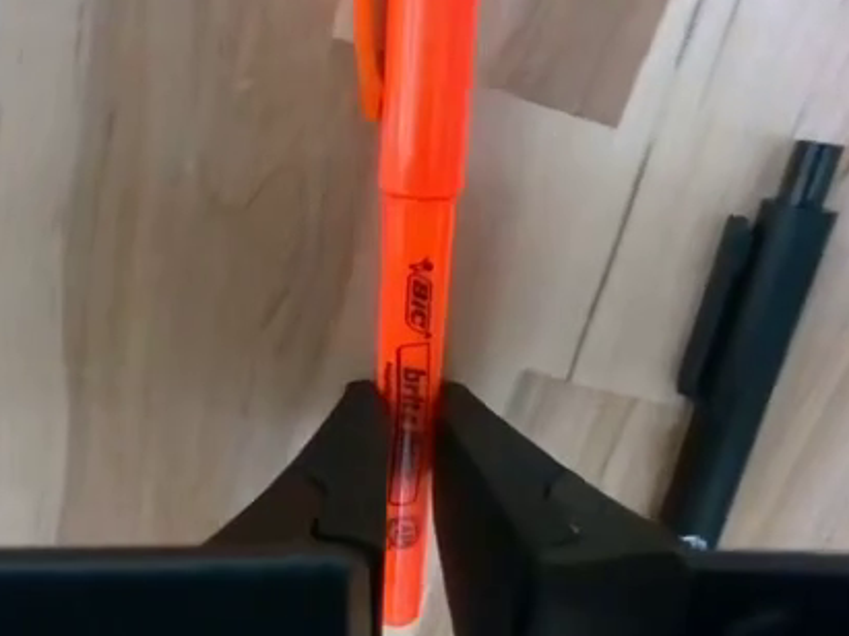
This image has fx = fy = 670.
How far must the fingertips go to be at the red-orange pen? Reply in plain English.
Right now, the red-orange pen is 53 mm from the gripper tips.
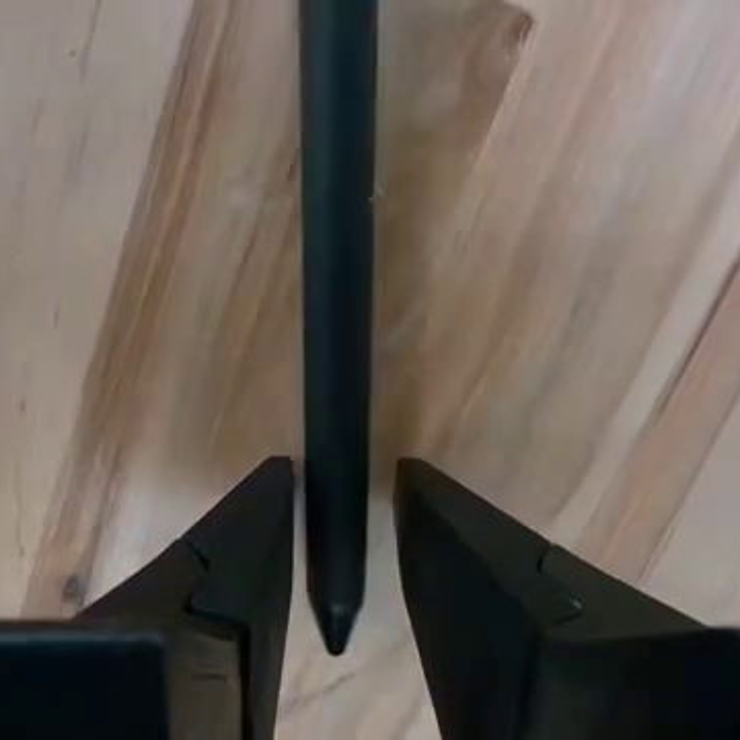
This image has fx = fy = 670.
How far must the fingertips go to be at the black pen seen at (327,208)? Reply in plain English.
Right now, the black pen is 46 mm from the gripper tips.
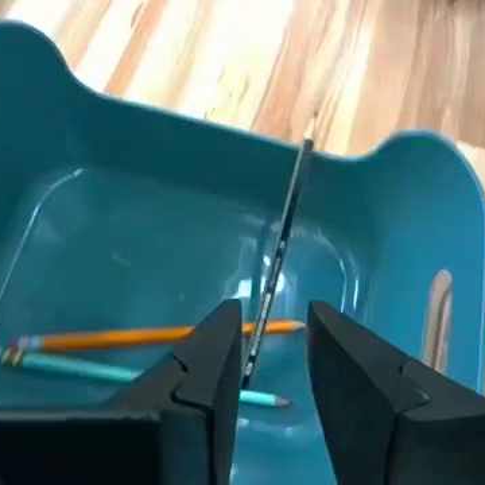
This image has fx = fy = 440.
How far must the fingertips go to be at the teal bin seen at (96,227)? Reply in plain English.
Right now, the teal bin is 231 mm from the gripper tips.
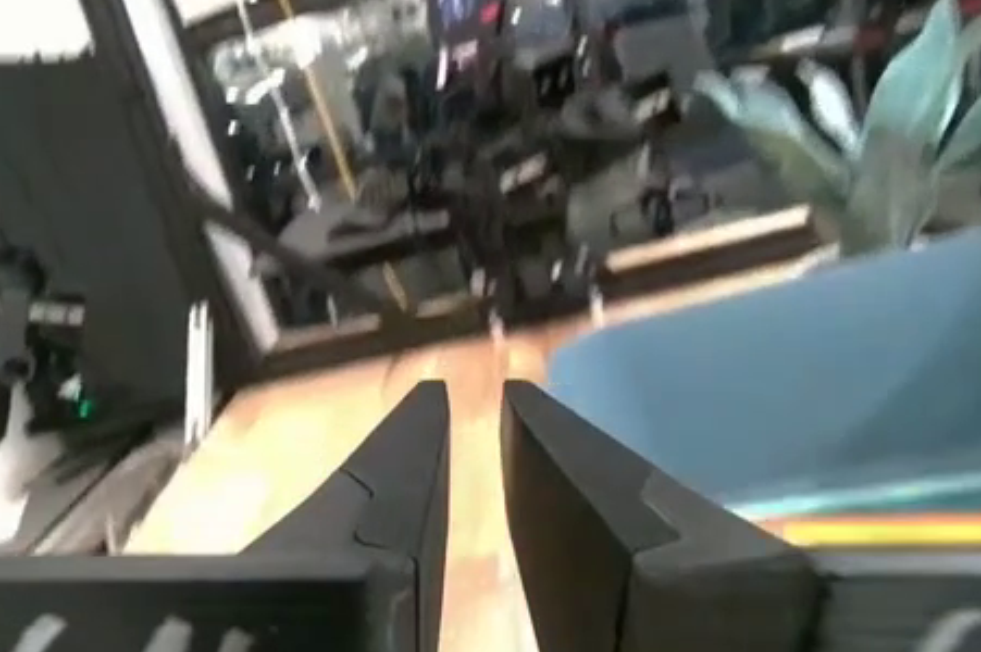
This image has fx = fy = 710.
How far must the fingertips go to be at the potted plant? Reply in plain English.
Right now, the potted plant is 437 mm from the gripper tips.
